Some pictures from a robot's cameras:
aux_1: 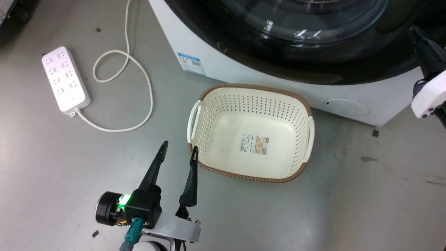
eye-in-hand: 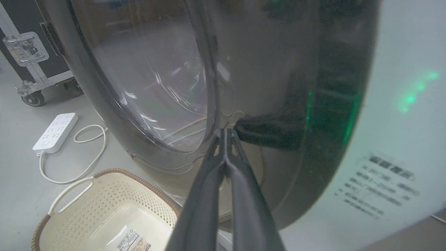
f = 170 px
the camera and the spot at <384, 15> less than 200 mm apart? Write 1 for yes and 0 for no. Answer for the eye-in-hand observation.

1

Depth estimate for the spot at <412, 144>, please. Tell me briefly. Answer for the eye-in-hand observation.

It's roughly 74 mm from the lens.

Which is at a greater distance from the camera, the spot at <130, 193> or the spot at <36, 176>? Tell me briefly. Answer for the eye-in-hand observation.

The spot at <36, 176> is further.

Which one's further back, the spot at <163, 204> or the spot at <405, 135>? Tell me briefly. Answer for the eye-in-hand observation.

The spot at <163, 204> is further away.

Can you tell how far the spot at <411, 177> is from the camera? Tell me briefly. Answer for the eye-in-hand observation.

Around 80 mm.

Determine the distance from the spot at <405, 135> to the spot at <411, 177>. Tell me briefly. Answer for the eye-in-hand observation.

Roughly 25 mm in a straight line.

